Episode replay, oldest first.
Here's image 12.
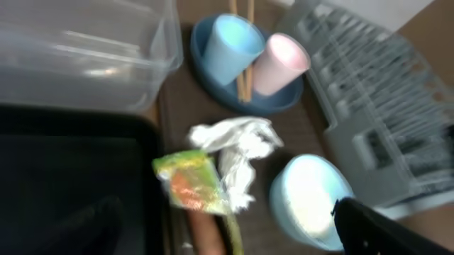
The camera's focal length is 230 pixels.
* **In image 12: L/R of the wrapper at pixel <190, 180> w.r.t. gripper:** Left.
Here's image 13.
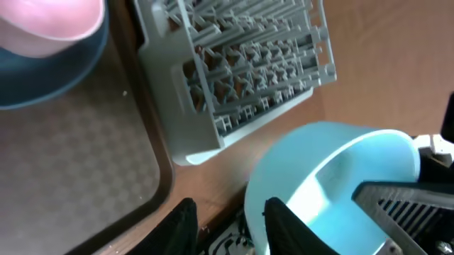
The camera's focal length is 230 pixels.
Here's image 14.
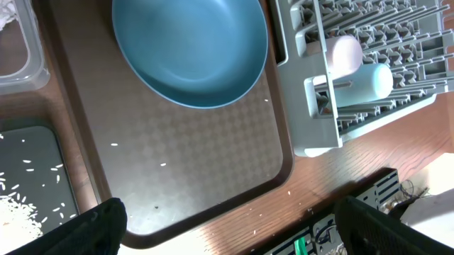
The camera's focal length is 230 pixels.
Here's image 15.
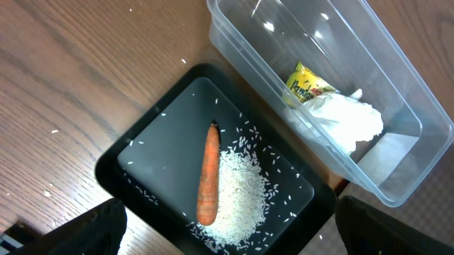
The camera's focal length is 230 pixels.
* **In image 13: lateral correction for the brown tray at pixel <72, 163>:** Left.
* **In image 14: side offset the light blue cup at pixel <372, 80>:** 22.2 centimetres right.
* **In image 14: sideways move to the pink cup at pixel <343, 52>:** 16.4 centimetres right.
